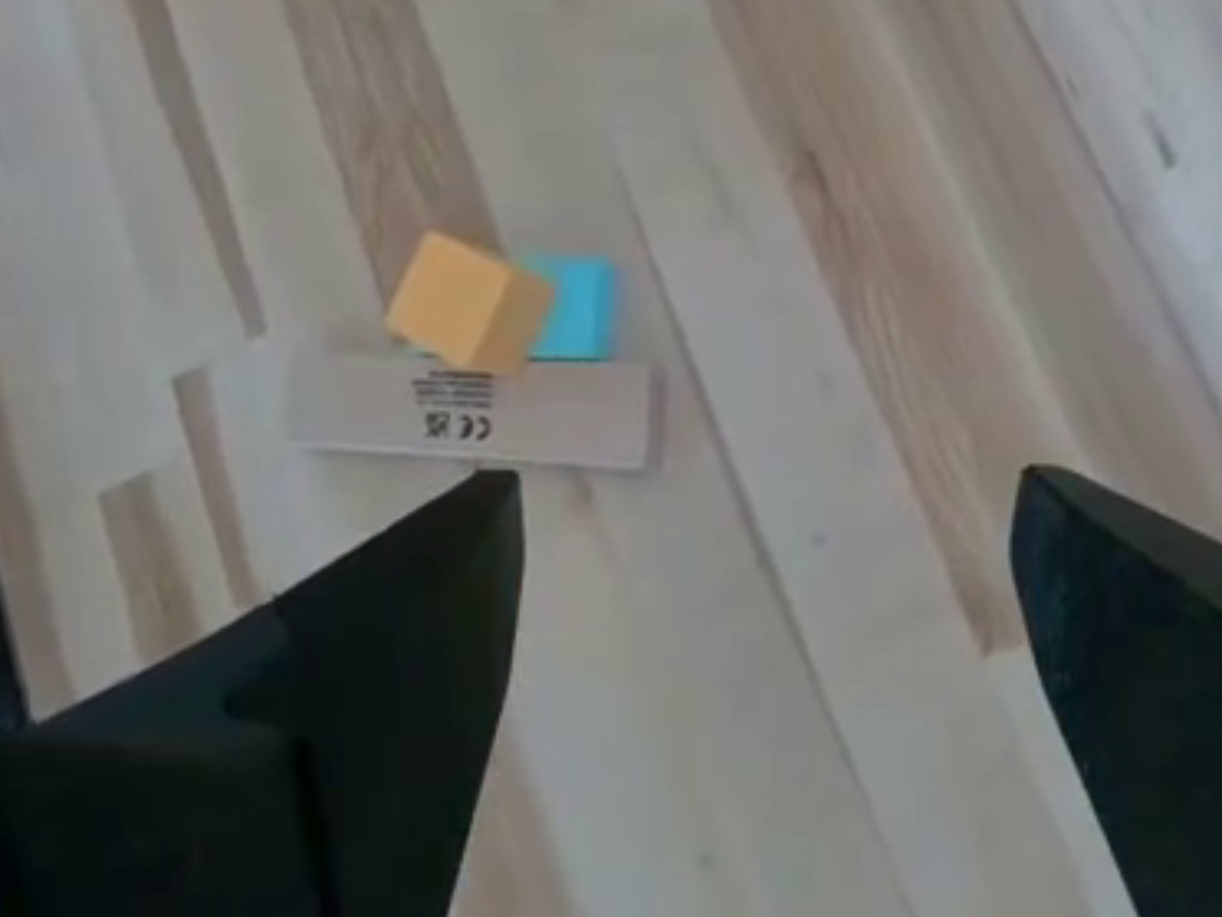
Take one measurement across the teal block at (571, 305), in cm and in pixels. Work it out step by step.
Physical size ≈ 3.1 cm
Endpoints: (571, 254), (571, 359)
Size in pixels = 359 − 254 = 105 px
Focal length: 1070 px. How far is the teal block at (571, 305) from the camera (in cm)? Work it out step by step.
Distance = focal length × physical size / size in pixels = 1070 × 3.1 / 105 = 31.6 cm
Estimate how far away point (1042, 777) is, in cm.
27.1
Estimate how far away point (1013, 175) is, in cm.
28.7
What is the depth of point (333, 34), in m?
0.364
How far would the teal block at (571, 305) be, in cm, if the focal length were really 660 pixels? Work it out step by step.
Distance = focal length × physical size / size in pixels = 660 × 3.1 / 105 = 19.5 cm
